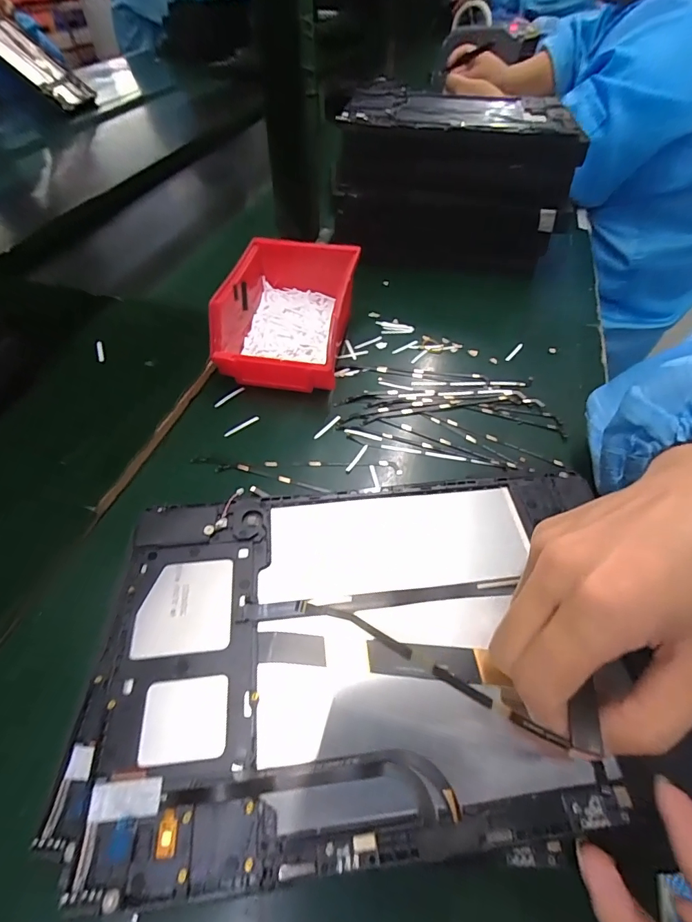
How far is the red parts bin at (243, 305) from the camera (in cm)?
39.1
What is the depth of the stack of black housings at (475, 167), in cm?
50.0
